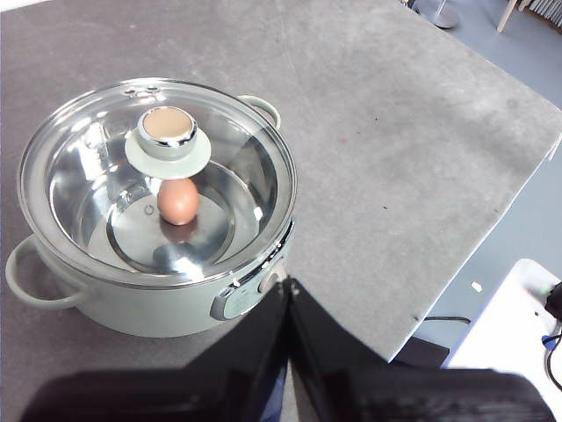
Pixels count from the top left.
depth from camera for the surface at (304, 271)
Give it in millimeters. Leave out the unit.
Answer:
490
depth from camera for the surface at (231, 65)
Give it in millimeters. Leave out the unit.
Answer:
693
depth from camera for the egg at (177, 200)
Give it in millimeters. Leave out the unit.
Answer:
438
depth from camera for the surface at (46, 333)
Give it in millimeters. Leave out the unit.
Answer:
404
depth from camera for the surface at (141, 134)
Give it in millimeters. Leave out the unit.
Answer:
319
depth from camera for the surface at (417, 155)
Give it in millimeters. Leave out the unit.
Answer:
644
